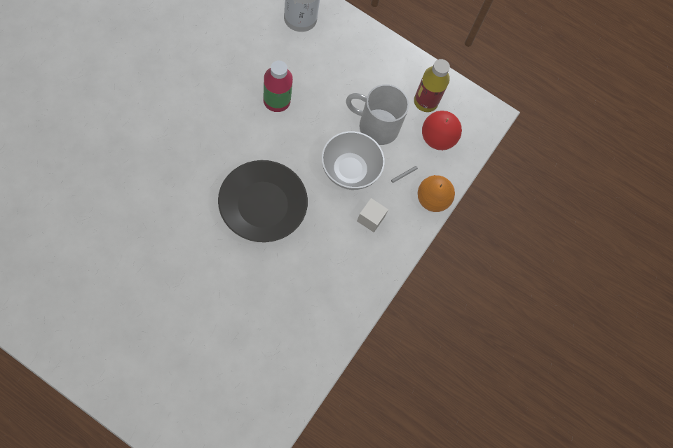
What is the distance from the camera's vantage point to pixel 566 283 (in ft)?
7.639

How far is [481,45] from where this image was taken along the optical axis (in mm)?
2635

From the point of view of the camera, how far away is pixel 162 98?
1.341 m

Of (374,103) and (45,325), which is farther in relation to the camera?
(374,103)

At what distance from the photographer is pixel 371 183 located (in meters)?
1.280

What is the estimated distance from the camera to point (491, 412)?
214.8 cm

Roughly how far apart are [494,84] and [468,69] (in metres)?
0.109

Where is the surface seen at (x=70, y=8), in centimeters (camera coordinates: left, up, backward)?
(52.3, 42.4, -138.8)

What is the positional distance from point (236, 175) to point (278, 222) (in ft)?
0.378

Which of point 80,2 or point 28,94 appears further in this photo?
point 80,2

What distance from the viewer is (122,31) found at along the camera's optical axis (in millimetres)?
1383

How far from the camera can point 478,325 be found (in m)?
2.243

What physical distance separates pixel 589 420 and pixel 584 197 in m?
0.757

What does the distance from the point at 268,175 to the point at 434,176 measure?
30.2 cm

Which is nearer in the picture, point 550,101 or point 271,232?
point 271,232

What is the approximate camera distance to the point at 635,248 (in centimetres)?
240.4

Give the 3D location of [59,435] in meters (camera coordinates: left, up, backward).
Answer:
(0.780, -0.595, -1.989)
